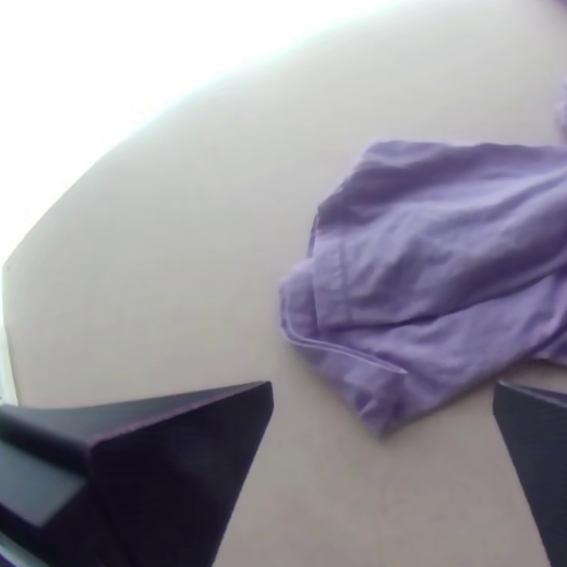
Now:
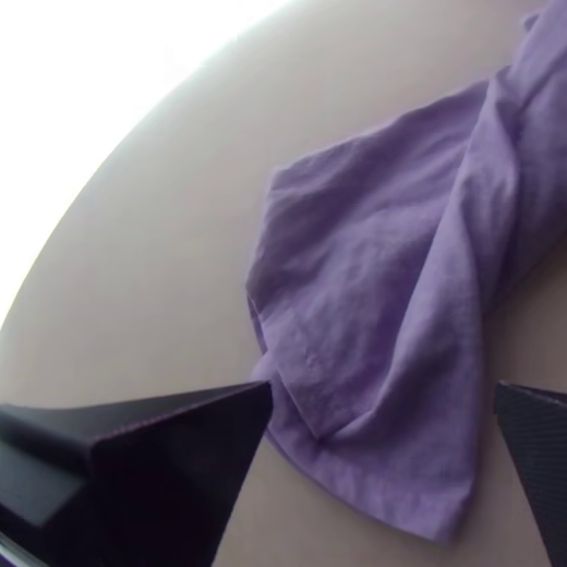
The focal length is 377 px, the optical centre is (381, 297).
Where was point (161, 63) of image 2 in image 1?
[273, 12]
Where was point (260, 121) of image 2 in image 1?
[372, 90]
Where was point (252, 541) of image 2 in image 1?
[306, 405]
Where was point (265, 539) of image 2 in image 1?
[320, 404]
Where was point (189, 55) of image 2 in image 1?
[302, 13]
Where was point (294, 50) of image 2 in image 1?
[405, 42]
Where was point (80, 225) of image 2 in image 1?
[177, 126]
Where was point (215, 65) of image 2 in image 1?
[330, 31]
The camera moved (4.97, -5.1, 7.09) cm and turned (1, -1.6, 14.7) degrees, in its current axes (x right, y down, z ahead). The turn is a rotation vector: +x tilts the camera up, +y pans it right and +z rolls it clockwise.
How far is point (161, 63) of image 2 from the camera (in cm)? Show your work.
Same point in image 1: (273, 12)
Lens distortion: too large to triangulate
Estimated depth ≈ 39.7 cm
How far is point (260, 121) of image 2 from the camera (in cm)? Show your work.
Same point in image 1: (372, 90)
Lens distortion: too large to triangulate
Estimated depth ≈ 28.3 cm
